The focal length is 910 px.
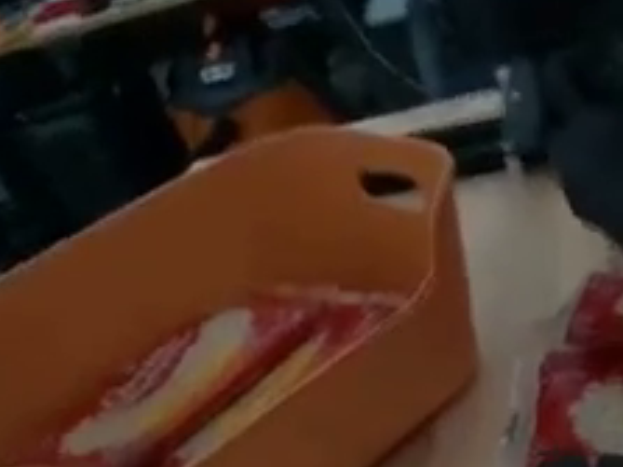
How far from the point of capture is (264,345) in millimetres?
471

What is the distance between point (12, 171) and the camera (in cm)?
316.9

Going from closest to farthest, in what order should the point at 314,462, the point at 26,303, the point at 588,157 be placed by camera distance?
the point at 588,157
the point at 314,462
the point at 26,303

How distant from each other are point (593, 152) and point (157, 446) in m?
0.253

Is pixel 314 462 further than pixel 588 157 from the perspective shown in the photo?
Yes

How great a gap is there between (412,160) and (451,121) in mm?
333

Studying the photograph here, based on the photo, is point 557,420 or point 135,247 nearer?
point 557,420

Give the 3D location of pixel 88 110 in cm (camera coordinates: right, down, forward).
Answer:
(-65.8, -36.6, 306.8)

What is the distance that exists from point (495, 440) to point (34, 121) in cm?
292.3

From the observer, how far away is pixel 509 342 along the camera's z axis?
0.504 metres

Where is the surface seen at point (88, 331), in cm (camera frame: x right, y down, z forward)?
(-11.6, 5.4, 52.3)

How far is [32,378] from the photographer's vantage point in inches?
19.91

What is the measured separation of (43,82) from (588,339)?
10.098ft

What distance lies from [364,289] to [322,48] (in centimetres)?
258.0

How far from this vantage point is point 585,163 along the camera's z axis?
29.0 cm

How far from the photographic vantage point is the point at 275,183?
1.833 feet

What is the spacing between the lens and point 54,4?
326.5cm

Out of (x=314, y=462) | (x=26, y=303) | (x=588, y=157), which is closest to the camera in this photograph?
(x=588, y=157)

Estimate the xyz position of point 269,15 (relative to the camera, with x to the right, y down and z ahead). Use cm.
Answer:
(-11.3, -69.2, 310.9)

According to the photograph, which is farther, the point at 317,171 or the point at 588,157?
the point at 317,171

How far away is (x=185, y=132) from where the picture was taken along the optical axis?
292.7 cm

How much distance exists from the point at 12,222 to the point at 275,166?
2.763 metres

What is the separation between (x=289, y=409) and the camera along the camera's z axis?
397mm
